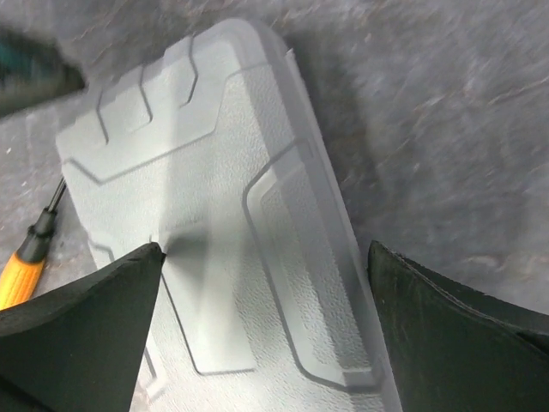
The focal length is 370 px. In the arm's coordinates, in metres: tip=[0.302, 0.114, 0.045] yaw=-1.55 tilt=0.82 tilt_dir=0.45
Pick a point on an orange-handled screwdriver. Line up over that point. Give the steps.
Orange-handled screwdriver: at (19, 276)
Spot straight below the gripper: (263, 250)
Error right in the image ≈ -0.193 m
Error up in the image ≈ -0.046 m
Image right, in the arm's axes = (cos(yaw), sin(yaw)) = (cos(-1.55), sin(-1.55)) = (0.021, -1.000)
Image up, in the arm's axes = (-sin(yaw), cos(yaw)) = (1.000, 0.021)
Move = error right · image right + error up · image up = -0.193 · (0.021, -1.000) + (-0.046) · (1.000, 0.021) = (-0.050, 0.192) m
Target = tip + move = (0.302, 0.114) + (-0.050, 0.192) = (0.252, 0.306) m
Length of the move = √((-0.050)² + 0.192²) = 0.198 m
Lined up before the move (within 0.02 m)? 0.198 ≥ 0.02, so no
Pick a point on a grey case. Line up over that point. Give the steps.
Grey case: at (199, 173)
Spot straight below the gripper: (263, 250)
Error right in the image ≈ -0.021 m
Error up in the image ≈ 0.031 m
Image right, in the arm's axes = (cos(yaw), sin(yaw)) = (cos(-1.55), sin(-1.55)) = (0.021, -1.000)
Image up, in the arm's axes = (-sin(yaw), cos(yaw)) = (1.000, 0.021)
Move = error right · image right + error up · image up = -0.021 · (0.021, -1.000) + 0.031 · (1.000, 0.021) = (0.031, 0.022) m
Target = tip + move = (0.302, 0.114) + (0.031, 0.022) = (0.333, 0.136) m
Length of the move = √(0.031² + 0.022²) = 0.038 m
Lined up before the move (within 0.02 m)? 0.038 ≥ 0.02, so no
